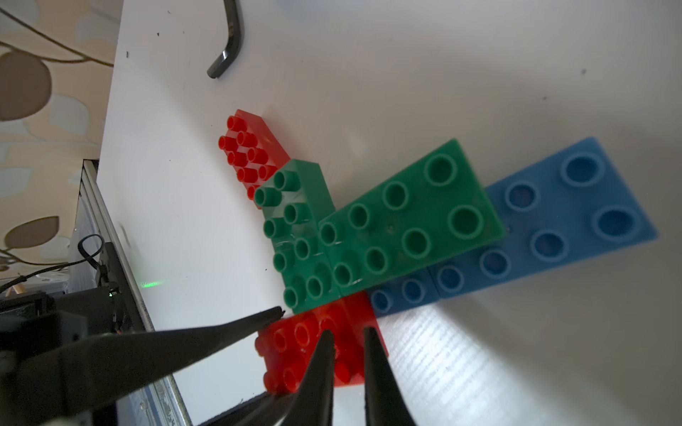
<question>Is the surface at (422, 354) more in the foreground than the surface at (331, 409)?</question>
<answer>No</answer>
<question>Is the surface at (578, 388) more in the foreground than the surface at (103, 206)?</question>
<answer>Yes</answer>
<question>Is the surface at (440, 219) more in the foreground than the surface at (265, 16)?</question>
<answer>Yes</answer>
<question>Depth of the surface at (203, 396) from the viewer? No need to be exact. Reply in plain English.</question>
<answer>Maybe 0.23 m.</answer>
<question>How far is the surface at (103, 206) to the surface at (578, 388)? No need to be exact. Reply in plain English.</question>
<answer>roughly 0.59 m</answer>
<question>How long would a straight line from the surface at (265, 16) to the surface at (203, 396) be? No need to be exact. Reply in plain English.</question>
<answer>Around 0.31 m.</answer>
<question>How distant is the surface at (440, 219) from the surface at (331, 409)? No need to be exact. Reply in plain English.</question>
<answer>About 0.07 m apart.</answer>
